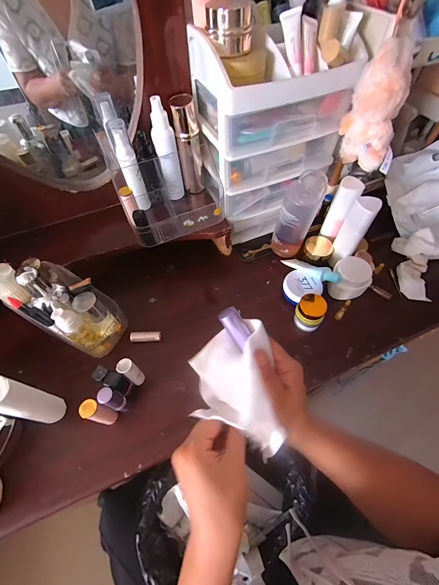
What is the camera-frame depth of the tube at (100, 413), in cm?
38.0
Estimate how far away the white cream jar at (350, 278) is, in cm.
50.1
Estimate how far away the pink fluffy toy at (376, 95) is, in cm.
40.5
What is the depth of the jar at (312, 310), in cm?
46.2
